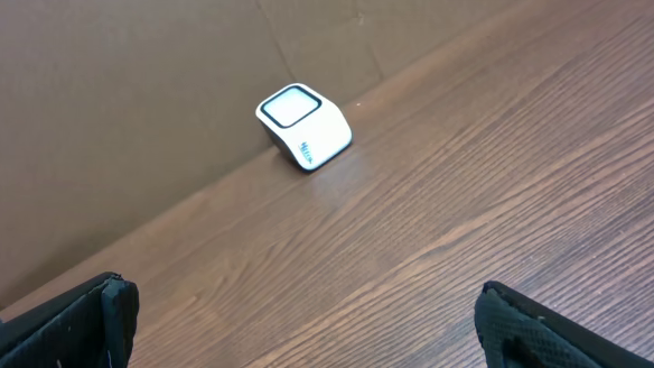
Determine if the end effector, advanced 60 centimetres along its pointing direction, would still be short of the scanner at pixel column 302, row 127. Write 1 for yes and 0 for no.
0
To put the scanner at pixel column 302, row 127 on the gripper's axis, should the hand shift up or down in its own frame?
down
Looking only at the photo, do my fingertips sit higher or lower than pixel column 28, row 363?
higher
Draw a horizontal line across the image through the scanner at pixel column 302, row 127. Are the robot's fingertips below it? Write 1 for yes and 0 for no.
1
